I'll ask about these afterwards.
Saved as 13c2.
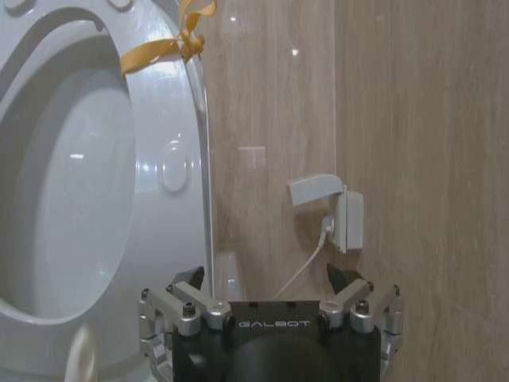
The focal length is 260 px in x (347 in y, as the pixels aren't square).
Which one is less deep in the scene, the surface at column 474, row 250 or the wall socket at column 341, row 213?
surface at column 474, row 250

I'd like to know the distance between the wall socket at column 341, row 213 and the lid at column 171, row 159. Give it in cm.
38.9

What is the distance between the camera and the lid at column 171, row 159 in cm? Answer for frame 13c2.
29.3

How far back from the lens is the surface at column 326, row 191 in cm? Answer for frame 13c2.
55.5

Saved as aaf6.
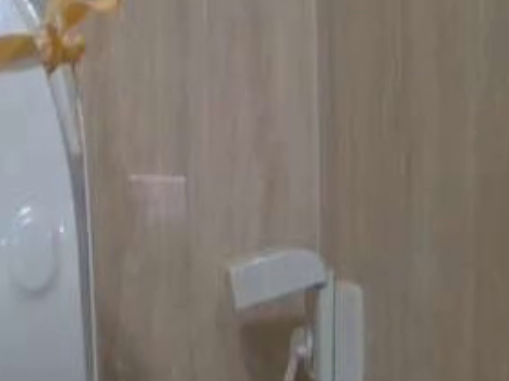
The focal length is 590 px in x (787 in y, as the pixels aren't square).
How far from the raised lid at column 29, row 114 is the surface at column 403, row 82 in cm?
41.3

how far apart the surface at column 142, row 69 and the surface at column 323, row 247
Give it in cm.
30.0

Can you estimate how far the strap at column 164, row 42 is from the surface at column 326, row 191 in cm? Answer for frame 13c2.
37.9

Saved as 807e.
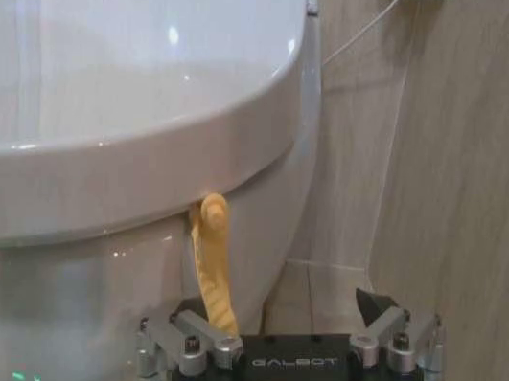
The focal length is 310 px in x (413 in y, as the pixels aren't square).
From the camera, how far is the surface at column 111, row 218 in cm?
16.2

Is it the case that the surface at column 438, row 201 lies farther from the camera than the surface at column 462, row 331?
yes

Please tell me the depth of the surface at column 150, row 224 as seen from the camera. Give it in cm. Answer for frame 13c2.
28.1

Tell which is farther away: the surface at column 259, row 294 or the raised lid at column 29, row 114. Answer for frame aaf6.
surface at column 259, row 294

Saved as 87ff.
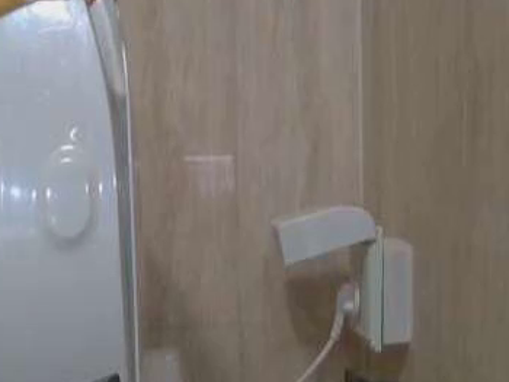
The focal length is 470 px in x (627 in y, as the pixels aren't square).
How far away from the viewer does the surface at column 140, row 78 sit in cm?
65.3

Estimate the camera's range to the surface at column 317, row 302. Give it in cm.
66.1

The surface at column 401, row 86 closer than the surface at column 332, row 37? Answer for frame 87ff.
yes

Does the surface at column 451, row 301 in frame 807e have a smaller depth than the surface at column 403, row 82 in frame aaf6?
yes

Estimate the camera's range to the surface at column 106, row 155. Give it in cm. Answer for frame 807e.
15.5

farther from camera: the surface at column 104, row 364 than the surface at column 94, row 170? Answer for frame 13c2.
no

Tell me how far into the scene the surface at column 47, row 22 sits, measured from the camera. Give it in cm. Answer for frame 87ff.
31.7

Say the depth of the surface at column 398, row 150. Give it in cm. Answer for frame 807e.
79.0

